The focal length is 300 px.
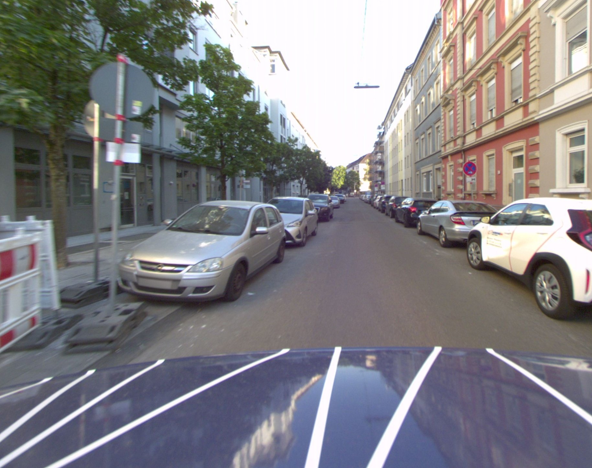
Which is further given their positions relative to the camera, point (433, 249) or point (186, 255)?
point (433, 249)

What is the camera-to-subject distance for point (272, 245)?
6307mm

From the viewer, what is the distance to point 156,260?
4.43 meters

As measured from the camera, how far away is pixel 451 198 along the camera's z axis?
18732 mm

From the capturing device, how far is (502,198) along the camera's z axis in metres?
12.3

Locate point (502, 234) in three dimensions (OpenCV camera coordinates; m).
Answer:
(3.52, 0.02, 4.60)

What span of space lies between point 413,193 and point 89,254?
3100 cm

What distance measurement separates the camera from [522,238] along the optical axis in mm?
3990

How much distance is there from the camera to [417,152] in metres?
29.3

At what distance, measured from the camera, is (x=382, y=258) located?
739 centimetres

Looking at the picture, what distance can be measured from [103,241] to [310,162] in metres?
29.2

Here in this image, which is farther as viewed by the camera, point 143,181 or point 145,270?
point 143,181

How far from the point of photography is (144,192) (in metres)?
17.4

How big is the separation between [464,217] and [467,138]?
1110 cm

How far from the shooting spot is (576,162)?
8.24 meters

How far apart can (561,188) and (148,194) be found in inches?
743

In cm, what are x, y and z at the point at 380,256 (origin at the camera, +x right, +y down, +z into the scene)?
(227, 59, 766)

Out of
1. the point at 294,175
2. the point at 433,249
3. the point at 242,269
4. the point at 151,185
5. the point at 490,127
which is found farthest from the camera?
the point at 294,175

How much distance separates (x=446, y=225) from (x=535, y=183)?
529 cm

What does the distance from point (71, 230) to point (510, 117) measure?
17.6 m

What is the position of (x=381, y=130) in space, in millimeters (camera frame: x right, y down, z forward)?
(17549, -21065, 56715)

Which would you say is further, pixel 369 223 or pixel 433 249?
pixel 369 223

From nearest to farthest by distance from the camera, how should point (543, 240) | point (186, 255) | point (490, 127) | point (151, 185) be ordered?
point (543, 240)
point (186, 255)
point (490, 127)
point (151, 185)
